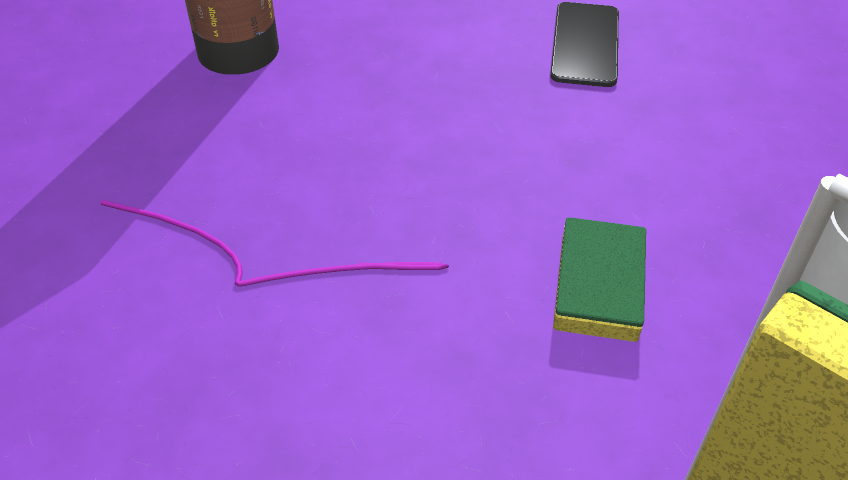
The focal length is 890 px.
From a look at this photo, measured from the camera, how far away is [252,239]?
0.780 metres

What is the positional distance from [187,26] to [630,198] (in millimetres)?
530

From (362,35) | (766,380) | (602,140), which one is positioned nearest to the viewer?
(766,380)

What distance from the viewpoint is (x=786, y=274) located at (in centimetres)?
28.9

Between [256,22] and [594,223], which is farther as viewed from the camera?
[256,22]

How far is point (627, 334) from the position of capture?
0.698m

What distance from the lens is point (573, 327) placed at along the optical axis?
0.704 m

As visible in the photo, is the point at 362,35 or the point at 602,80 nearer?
the point at 602,80

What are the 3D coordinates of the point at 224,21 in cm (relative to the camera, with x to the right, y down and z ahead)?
(-20.0, -21.9, 89.1)

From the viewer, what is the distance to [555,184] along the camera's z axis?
827mm

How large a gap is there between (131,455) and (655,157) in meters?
0.535

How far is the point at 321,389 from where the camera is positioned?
0.675 metres

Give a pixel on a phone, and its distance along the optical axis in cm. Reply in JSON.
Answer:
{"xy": [585, 44], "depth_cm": 96.2}

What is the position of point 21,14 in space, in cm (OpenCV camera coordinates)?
(-45.8, -25.7, 101.4)

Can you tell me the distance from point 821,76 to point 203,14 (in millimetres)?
643

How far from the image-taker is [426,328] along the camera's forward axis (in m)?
0.714

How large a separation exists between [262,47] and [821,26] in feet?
2.036

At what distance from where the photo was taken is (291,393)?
2.208 feet
